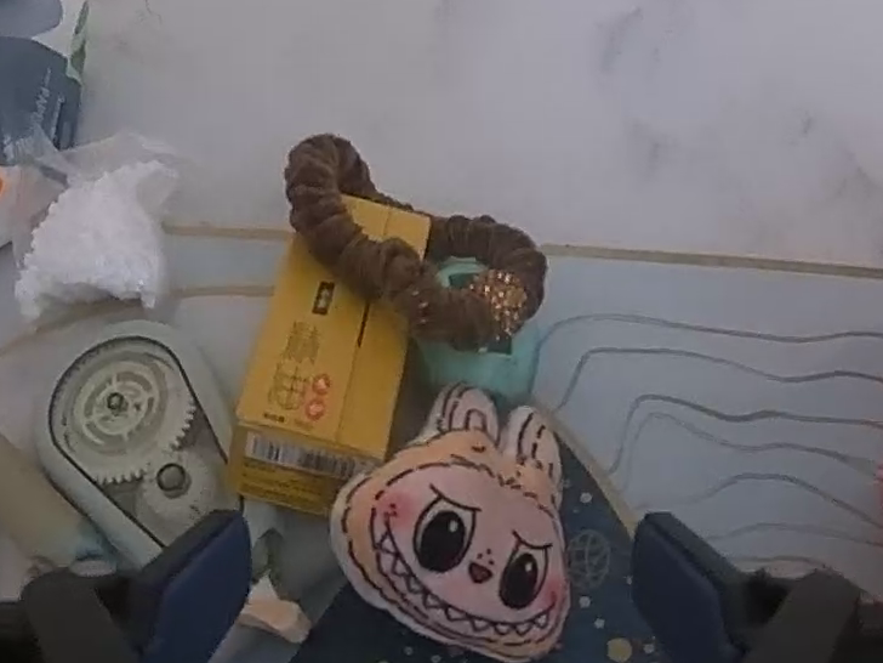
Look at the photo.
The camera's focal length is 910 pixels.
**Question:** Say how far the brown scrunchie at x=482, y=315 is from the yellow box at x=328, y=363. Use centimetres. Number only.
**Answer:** 3.5

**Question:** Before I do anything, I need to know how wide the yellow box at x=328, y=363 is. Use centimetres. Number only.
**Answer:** 3.1

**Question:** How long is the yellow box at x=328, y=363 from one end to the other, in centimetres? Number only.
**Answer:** 4.9

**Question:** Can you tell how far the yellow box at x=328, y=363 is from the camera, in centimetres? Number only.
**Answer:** 18.6

